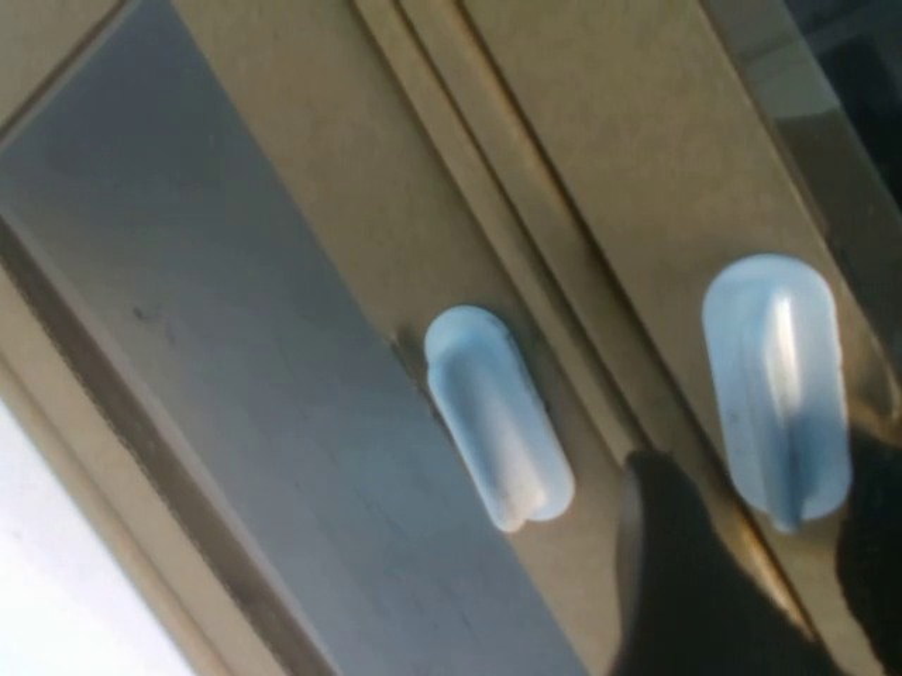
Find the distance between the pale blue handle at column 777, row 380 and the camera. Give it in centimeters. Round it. 11
